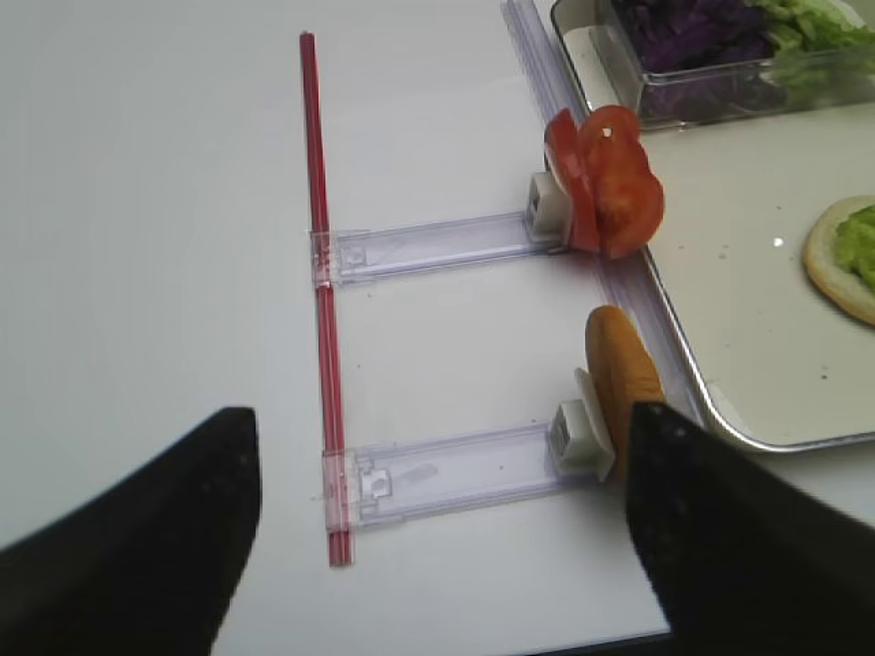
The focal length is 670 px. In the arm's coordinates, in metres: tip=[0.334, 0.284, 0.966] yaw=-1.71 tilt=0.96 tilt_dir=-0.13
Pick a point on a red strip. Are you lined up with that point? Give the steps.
Red strip: pixel (330, 361)
Where the gripper would land if lowered straight down: (447, 620)
Gap right in the image ≈ -0.059 m
Gap up in the image ≈ 0.122 m
Image right, in the arm's axes = (cos(yaw), sin(yaw)) = (cos(-1.71), sin(-1.71)) = (-0.139, -0.990)
Image up, in the arm's axes = (-sin(yaw), cos(yaw)) = (0.990, -0.139)
Move = gap right × image right + gap up × image up = -0.059 × (-0.139, -0.990) + 0.122 × (0.990, -0.139) = (0.129, 0.041) m
Target = tip + move = (0.334, 0.284) + (0.129, 0.041) = (0.463, 0.325) m
Length of the move = √(0.129² + 0.041²) = 0.135 m
Lined up (within 0.02 m)? 0.135 ≥ 0.02, so no
